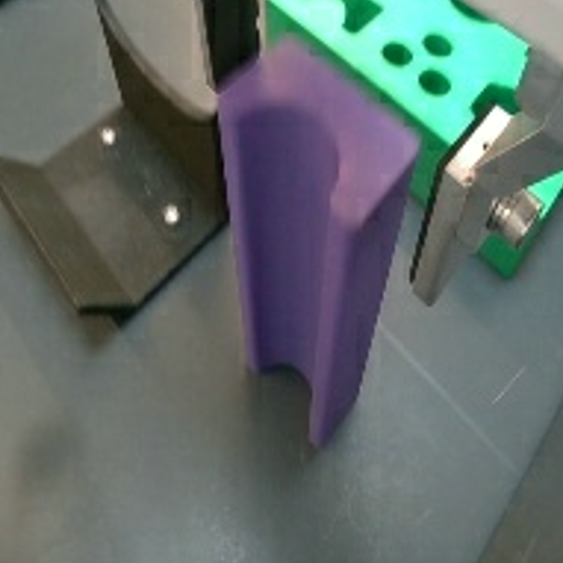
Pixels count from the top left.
Operator: The point at <417, 4> farther than the point at <523, 16> by? In mm, please.
Robot: 266
Operator: I'm trying to figure out how much farther back the point at <92, 287> is than the point at <532, 131>. Any idea? In mm, please.
Robot: 177
Operator: How far into the scene is the point at <508, 296>, counting from the camera? In mm, please.
Robot: 290
